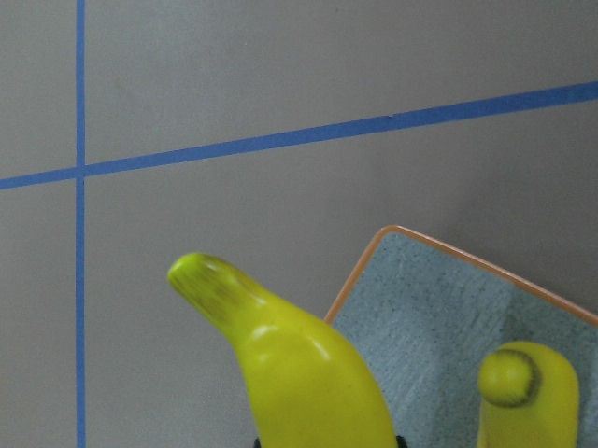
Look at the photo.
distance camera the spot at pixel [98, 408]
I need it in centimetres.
36.0 centimetres.
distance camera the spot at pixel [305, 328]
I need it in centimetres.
12.3 centimetres.
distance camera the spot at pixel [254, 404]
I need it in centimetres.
11.8 centimetres.
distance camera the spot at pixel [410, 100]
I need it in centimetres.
27.0 centimetres.
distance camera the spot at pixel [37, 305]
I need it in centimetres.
39.4 centimetres.
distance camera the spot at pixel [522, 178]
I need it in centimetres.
24.3 centimetres.
